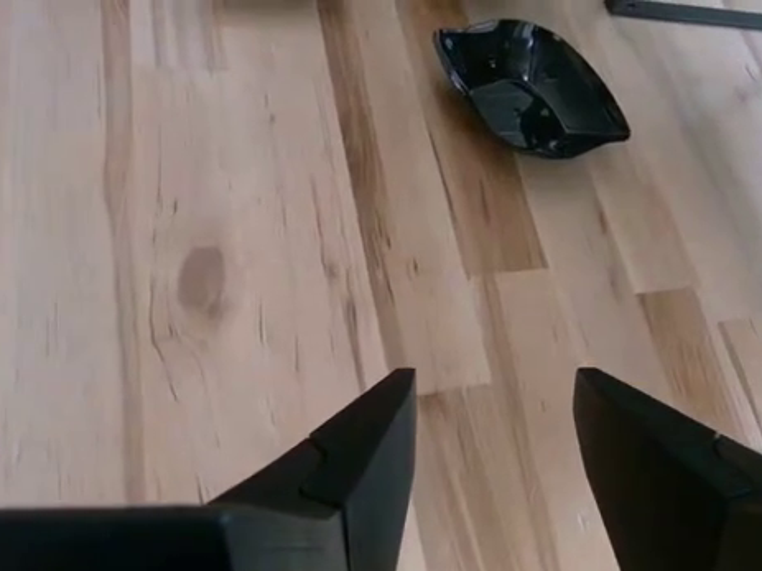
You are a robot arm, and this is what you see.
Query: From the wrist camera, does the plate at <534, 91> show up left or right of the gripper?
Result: I'm going with right.
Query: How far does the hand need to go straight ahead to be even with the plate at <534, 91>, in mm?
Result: 204 mm along the approach axis.
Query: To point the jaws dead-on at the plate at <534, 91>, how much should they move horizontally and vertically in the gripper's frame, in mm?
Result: Shift 31 mm to the right and 58 mm up.
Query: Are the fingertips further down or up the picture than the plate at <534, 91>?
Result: The fingertips are further down in the picture.
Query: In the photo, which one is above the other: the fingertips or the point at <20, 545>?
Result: The fingertips appear above the point at <20, 545> in the photo.
